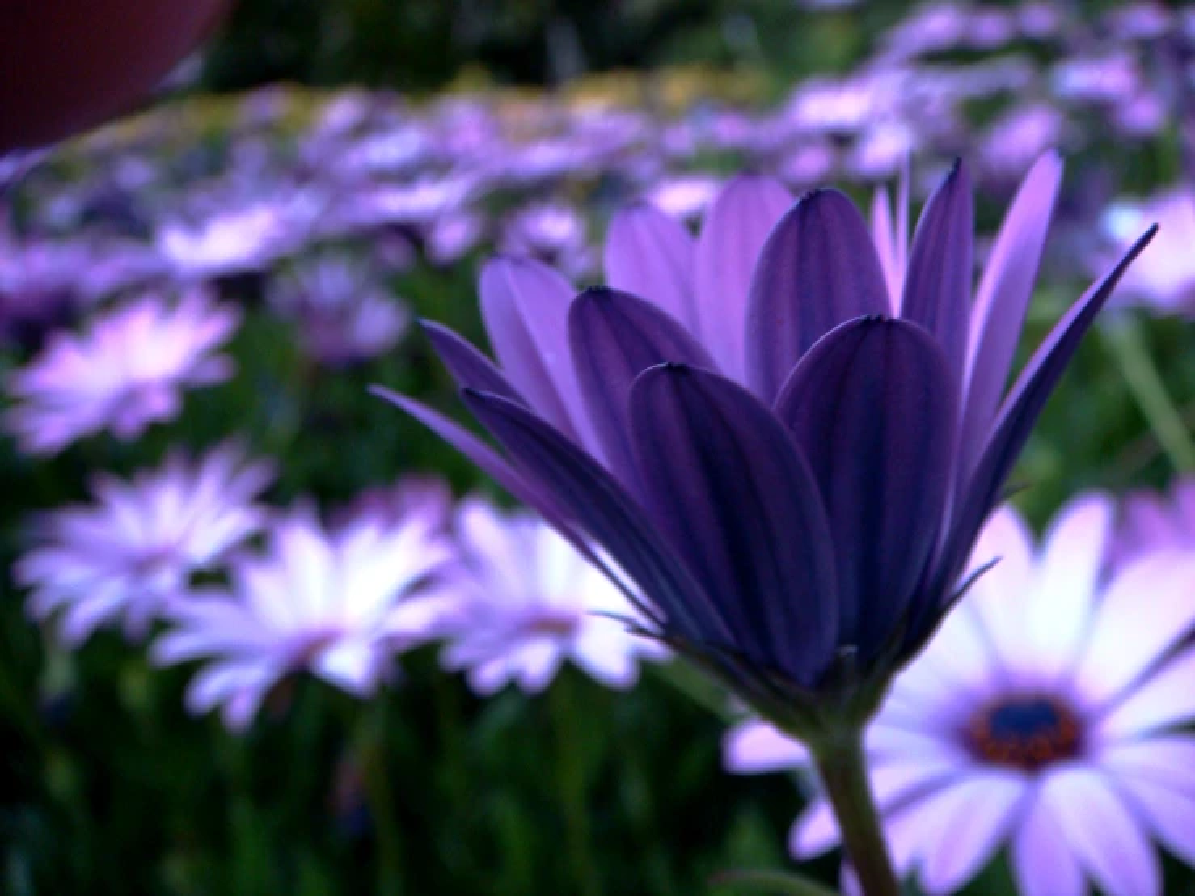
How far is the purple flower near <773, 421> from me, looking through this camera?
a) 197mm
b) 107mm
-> b) 107mm
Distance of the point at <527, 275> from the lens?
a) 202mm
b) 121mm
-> b) 121mm
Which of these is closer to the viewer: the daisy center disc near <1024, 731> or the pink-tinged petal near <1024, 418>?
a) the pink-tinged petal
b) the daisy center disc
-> a) the pink-tinged petal
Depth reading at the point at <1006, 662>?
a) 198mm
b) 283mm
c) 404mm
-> a) 198mm
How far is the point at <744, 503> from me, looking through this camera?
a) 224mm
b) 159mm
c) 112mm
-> c) 112mm
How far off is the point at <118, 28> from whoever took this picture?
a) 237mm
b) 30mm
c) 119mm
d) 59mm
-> c) 119mm
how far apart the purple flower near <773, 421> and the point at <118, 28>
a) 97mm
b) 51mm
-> b) 51mm
